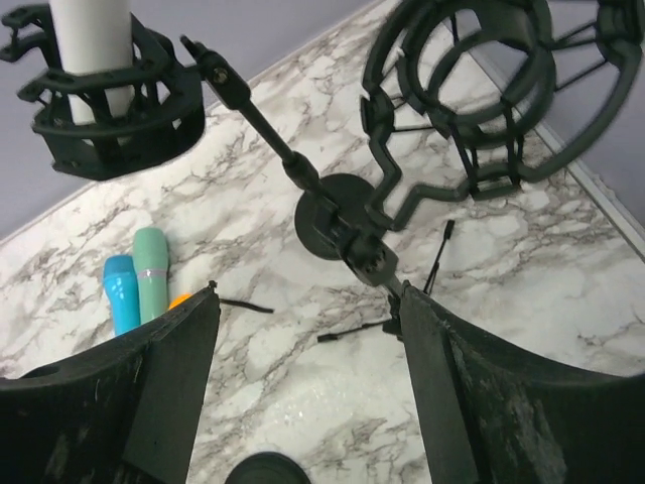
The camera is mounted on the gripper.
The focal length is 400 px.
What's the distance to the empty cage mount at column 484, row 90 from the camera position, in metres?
I'd say 0.479 m.
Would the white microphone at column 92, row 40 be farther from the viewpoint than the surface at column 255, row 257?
Nope.
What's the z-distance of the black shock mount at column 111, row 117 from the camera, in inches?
7.3 in.
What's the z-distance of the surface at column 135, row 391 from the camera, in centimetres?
Somewhere near 8.4 cm.
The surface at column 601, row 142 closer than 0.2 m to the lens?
Nope.
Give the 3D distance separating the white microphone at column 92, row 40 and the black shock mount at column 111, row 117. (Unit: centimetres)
Looks like 3.4 cm.
